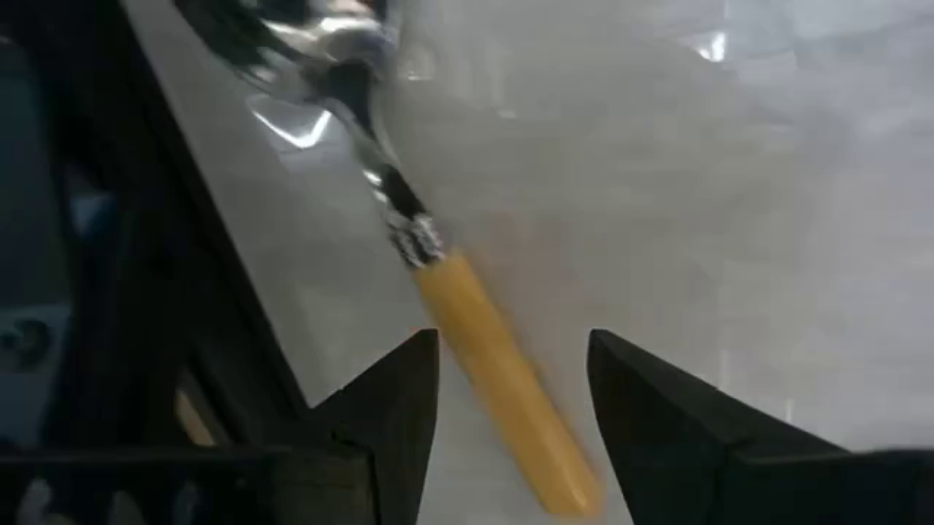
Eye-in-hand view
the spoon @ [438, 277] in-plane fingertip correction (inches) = 0.7 to the left, 0.7 up
